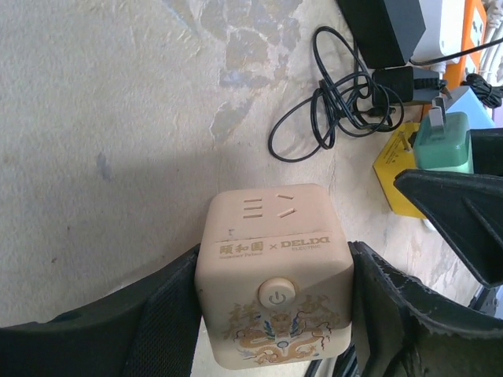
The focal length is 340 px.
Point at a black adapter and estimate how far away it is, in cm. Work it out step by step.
Position in the image: (415, 82)
Edge pixels: (406, 67), (410, 104)
Span in pixels = √((410 − 406)² + (104 − 67)²) = 37 px
Actual span ≈ 2.7 cm
Depth = focal length × actual span / span in pixels = 340 × 2.7 / 37 = 24.8 cm
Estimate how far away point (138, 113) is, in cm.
14.2
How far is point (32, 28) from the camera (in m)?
0.114
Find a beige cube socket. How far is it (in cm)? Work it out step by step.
Position in the image: (274, 275)
Edge pixels: (196, 285), (352, 265)
Span in pixels = √((352 − 196)² + (285 − 265)²) = 157 px
Actual span ≈ 5.3 cm
Depth = focal length × actual span / span in pixels = 340 × 5.3 / 157 = 11.5 cm
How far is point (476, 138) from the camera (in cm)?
20.7
